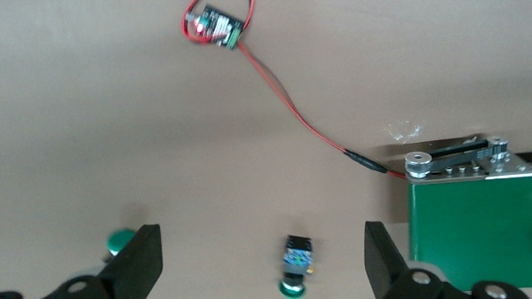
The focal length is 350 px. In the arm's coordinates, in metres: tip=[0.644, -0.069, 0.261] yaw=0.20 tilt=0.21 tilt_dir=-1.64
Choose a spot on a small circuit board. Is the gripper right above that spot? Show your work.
Small circuit board: pixel (216, 25)
Where the gripper would land: (290, 88)
Gap right in the image ≈ -0.082 m
Gap up in the image ≈ 0.078 m
Image right, in the arm's axes = (cos(yaw), sin(yaw)) = (cos(0.20), sin(0.20)) = (0.980, 0.199)
Image up, in the arm's axes = (-sin(yaw), cos(yaw)) = (-0.199, 0.980)
Move = gap right × image right + gap up × image up = -0.082 × (0.980, 0.199) + 0.078 × (-0.199, 0.980) = (-0.096, 0.060) m
New position = tip + move = (0.644, -0.069) + (-0.096, 0.060) = (0.548, -0.009) m
Length of the move = √((-0.096)² + 0.060²) = 0.113 m
Lined up (within 0.02 m)? 0.113 ≥ 0.02, so no
